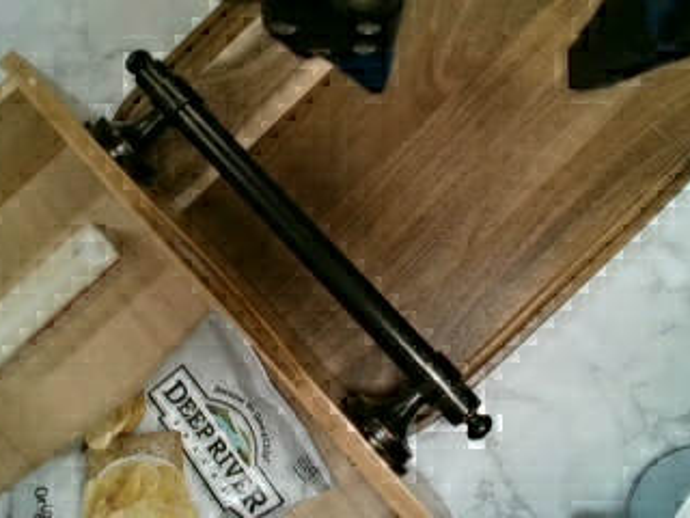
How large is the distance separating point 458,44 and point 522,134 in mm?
77

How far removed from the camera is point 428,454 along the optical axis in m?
0.44

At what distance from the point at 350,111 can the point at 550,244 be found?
162 mm

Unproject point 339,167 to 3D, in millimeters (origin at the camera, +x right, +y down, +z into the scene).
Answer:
(-4, -63, 453)

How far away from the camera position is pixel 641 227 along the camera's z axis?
0.44m

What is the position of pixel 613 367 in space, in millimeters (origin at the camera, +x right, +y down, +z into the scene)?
(176, 71, 438)

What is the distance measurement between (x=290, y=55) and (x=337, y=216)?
11.9 centimetres

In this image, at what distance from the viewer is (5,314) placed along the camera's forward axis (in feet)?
1.32

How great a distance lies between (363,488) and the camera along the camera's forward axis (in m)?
0.41

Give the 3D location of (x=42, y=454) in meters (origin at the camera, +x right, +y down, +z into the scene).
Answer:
(-0.193, 0.124, 0.429)

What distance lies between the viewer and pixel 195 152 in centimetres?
45.2

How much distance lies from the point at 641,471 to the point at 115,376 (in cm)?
34.4

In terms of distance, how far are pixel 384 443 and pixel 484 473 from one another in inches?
4.88

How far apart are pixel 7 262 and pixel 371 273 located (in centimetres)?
24.2

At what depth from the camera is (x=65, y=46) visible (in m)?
0.48

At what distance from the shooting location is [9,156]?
417mm

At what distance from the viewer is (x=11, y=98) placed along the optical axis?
38.2cm

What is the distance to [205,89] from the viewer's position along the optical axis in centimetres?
46.8
